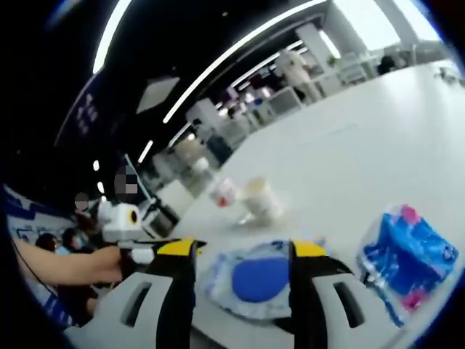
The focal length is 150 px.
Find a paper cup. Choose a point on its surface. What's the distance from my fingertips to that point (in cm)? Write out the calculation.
Where the fingertips would meet: pixel (253, 237), depth ≈ 12.8 cm
Paper cup: pixel (260, 200), depth ≈ 27.4 cm
Forward = object depth − fingertip depth = 27.4 − 12.8 = 14.6 cm
Right of the fingertips ≈ 2.5 cm
Down from the fingertips ≈ -0.9 cm
Total distance = √(forward² + right² + down²) = √(14.6² + 2.5² + (-0.9)²) = 14.8 cm
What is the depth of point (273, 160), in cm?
55.0
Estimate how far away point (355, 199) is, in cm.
20.3
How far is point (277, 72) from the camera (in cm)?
210.9
